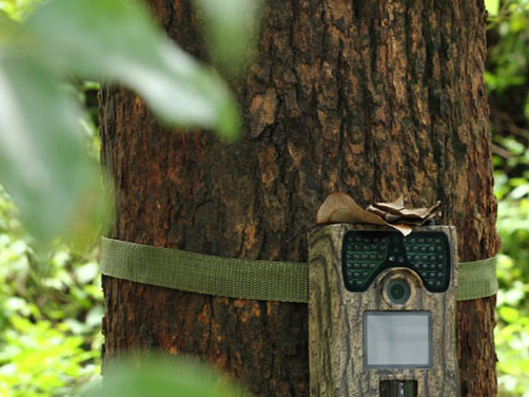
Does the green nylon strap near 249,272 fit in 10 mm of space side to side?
Nope.
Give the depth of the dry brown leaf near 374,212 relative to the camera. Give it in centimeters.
The depth is 97.5 cm.
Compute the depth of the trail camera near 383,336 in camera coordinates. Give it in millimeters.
Estimated at 978 mm.
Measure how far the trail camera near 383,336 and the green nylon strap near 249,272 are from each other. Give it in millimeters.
About 95 mm.
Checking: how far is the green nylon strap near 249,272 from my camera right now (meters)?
The camera is 0.990 m from the green nylon strap near 249,272.
